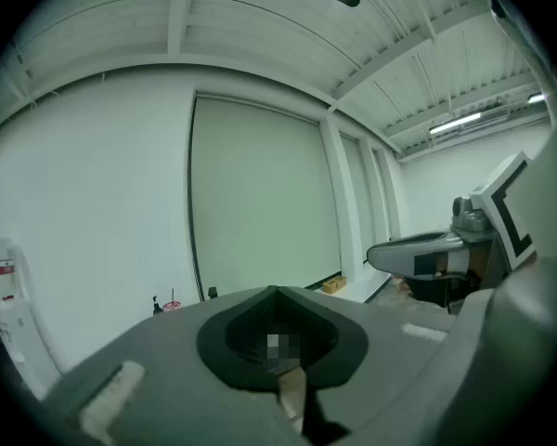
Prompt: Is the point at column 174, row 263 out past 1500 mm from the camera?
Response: No

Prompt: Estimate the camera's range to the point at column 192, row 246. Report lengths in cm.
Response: It's roughly 89.9 cm from the lens.

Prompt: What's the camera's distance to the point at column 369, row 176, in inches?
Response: I'd estimate 79.1 in.

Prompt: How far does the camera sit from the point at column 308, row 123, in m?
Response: Somewhere near 1.493 m.

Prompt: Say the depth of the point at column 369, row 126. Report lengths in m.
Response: 1.813 m from the camera.

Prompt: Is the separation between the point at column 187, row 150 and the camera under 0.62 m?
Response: No

